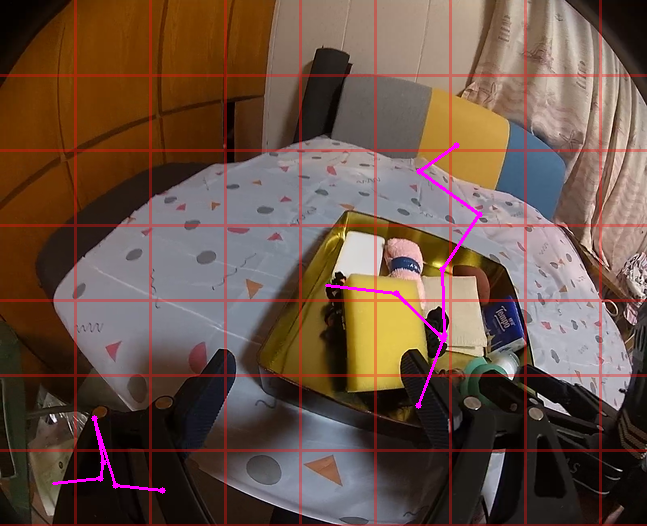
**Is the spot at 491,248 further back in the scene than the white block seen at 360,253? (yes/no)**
yes

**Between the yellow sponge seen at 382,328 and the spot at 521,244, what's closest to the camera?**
Between the yellow sponge seen at 382,328 and the spot at 521,244, the one more in the foreground is the yellow sponge seen at 382,328.

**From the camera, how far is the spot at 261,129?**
The estimated depth of the spot at 261,129 from the camera is 125.6 cm.

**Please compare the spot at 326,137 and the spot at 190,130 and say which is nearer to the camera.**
Comparing the spot at 326,137 with the spot at 190,130, the nearer to the camera is the spot at 190,130.

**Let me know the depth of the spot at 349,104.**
The image puts the spot at 349,104 at a depth of 86.4 cm.

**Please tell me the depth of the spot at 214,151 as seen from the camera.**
The distance from the camera to the spot at 214,151 comes out to 97.0 cm.

